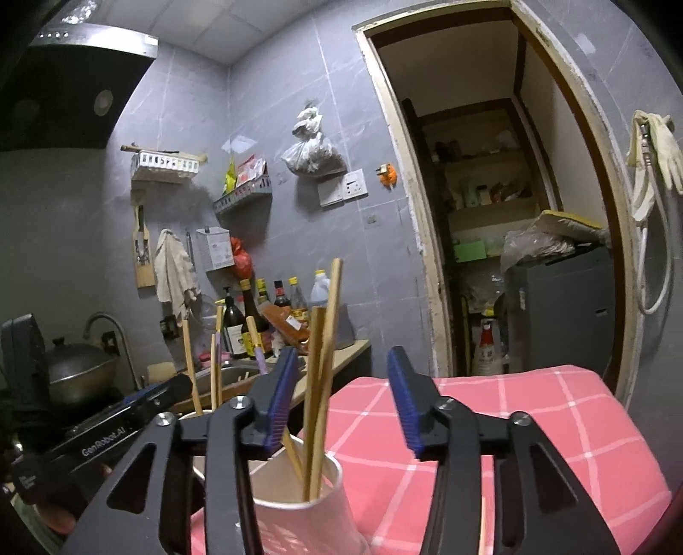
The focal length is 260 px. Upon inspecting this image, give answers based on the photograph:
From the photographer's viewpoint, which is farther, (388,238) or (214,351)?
(388,238)

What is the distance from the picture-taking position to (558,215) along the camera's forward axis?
0.787 meters

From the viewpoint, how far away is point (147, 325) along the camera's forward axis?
2.252ft

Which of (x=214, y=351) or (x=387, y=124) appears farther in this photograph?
(x=387, y=124)

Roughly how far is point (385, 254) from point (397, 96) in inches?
23.60

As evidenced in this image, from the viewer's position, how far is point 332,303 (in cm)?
18.0

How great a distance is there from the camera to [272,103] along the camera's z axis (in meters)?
0.922

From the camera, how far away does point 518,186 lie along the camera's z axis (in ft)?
5.058

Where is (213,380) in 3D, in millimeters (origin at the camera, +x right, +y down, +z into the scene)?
(-125, 95, 229)

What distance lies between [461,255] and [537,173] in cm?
90.0

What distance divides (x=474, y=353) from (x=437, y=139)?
1659mm

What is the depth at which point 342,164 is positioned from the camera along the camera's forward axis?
80.0 centimetres

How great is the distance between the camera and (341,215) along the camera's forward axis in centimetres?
84.3

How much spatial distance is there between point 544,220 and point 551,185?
0.798 meters

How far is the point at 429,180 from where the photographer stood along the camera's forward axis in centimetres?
141.9

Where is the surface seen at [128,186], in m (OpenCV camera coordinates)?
(-0.736, -0.344, 0.647)

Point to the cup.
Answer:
[299,517]

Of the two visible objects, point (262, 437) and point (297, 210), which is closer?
point (262, 437)
